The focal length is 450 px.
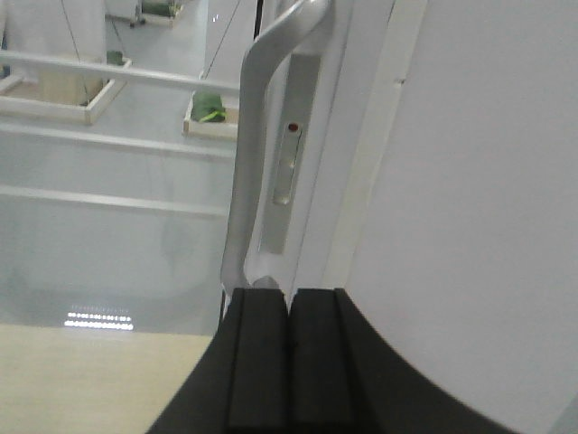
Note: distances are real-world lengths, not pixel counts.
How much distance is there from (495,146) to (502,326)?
257 mm

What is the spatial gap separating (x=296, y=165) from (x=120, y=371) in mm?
961

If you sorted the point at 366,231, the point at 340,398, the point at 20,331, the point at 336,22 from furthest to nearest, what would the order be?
1. the point at 20,331
2. the point at 366,231
3. the point at 336,22
4. the point at 340,398

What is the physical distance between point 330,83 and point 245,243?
155 mm

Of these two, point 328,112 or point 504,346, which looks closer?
point 328,112

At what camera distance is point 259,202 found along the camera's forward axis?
1.393ft

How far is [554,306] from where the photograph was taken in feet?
1.835

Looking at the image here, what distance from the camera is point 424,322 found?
552 mm

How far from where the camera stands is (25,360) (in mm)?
1133

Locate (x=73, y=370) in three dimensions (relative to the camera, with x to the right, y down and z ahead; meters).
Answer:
(-0.536, 0.414, 1.119)

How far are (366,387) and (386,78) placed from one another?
13.49 inches

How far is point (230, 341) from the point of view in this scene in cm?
9.2

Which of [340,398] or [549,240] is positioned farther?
[549,240]

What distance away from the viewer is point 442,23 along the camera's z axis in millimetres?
372

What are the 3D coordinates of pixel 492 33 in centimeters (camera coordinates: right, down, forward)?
(16.7, -14.1, 38.0)

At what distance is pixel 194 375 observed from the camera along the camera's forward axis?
81mm

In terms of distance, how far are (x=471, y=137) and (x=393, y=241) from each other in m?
0.130

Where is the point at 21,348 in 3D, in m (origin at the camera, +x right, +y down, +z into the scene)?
(-0.687, 0.373, 1.156)

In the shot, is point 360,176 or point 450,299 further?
point 450,299

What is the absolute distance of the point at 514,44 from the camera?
395 millimetres

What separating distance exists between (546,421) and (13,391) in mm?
1106

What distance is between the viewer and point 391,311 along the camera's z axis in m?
0.535

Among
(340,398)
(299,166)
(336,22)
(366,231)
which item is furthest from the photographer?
(366,231)
